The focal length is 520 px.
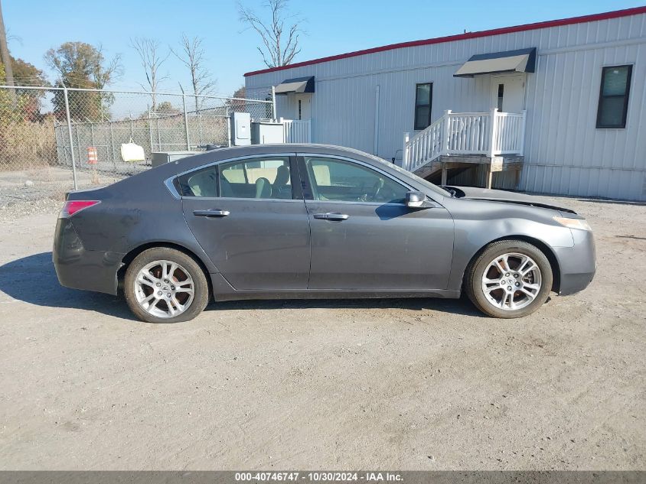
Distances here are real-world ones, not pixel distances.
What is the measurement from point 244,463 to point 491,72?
13695 millimetres

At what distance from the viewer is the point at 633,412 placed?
10.3 feet

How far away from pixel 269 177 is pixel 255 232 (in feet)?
1.75

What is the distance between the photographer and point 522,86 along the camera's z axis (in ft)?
47.3

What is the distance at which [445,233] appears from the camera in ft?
14.8

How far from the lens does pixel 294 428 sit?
9.86 ft

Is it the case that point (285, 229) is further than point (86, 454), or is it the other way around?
point (285, 229)

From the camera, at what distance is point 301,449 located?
9.22 ft

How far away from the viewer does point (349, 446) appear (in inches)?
111

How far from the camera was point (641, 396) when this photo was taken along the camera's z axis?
331 cm

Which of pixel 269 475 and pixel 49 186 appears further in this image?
pixel 49 186

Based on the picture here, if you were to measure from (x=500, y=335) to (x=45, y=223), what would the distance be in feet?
27.2

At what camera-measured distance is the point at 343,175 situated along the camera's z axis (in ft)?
15.1

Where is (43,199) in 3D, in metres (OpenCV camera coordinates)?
(-6.53, -0.98, 12.06)

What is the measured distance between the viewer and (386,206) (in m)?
4.52

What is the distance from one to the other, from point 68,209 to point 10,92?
62.9 feet

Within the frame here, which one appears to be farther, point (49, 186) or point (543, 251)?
point (49, 186)

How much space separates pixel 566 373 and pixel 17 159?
18.9 metres

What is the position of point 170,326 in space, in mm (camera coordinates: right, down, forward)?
(-1337, 744, 4523)

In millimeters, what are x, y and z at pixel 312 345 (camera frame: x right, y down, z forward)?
(-82, 828, 4109)

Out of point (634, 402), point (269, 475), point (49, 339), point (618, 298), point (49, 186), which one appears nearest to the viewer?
point (269, 475)

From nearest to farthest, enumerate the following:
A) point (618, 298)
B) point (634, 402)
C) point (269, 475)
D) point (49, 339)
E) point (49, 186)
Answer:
point (269, 475) → point (634, 402) → point (49, 339) → point (618, 298) → point (49, 186)

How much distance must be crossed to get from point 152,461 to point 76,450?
0.45m
